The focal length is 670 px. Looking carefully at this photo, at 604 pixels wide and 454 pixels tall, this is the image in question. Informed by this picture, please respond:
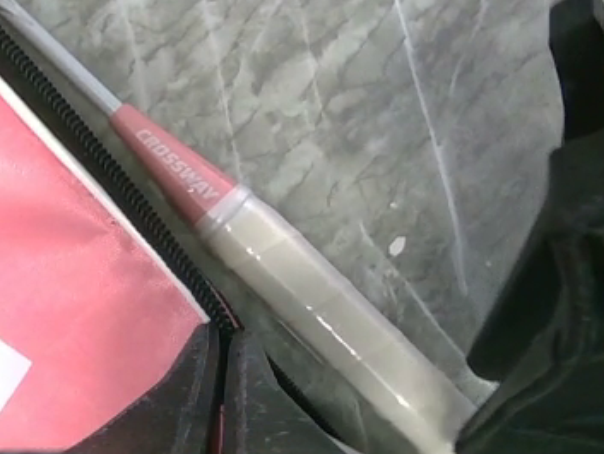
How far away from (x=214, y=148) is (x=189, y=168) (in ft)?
0.091

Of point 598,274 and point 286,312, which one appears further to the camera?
point 286,312

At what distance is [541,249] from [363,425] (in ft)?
0.310

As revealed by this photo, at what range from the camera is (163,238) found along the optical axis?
0.619 ft

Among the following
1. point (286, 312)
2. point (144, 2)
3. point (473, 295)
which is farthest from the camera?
point (473, 295)

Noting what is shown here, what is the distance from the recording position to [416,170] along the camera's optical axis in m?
0.258

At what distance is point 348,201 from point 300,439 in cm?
16.8

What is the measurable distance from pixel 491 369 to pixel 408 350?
2.7 cm

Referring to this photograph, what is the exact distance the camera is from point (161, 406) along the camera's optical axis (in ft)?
0.312

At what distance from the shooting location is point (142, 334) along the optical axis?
0.193 m

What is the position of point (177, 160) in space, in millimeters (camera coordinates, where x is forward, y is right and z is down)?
(211, -40, -21)

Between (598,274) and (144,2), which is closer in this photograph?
(598,274)

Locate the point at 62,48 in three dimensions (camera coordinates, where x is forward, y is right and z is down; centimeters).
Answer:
(22.2, -8.0, -6.0)

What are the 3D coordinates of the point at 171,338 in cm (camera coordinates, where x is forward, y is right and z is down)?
(19.3, -3.8, 3.3)

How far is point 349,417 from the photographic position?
9.32 inches

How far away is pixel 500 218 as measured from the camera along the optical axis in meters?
0.266

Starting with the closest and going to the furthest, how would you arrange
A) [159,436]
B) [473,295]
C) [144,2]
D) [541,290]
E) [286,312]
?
1. [159,436]
2. [541,290]
3. [286,312]
4. [144,2]
5. [473,295]

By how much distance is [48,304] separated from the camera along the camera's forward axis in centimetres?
19.1

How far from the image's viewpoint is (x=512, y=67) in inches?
10.91

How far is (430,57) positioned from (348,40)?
3.4cm

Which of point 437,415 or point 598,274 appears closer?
point 598,274

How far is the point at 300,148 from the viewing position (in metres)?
0.246

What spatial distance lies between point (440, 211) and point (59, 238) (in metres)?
0.141
